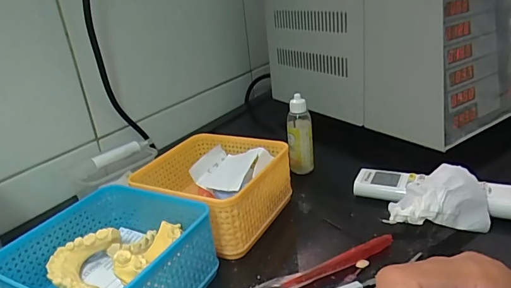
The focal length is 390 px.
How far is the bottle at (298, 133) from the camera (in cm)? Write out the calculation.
Edges: (297, 92), (302, 174)
Actual span ≈ 11.0 cm
Apparent span = sqrt((302 - 297)^2 + (174 - 92)^2) = 82 px
Depth = focal length * actual span / apparent span = 390 * 11.0 / 82 = 52.3 cm
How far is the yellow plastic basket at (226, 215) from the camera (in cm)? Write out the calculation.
Edges: (136, 170), (243, 256)
Actual span ≈ 14.6 cm
Apparent span = sqrt((243 - 136)^2 + (256 - 170)^2) = 137 px
Depth = focal length * actual span / apparent span = 390 * 14.6 / 137 = 41.6 cm
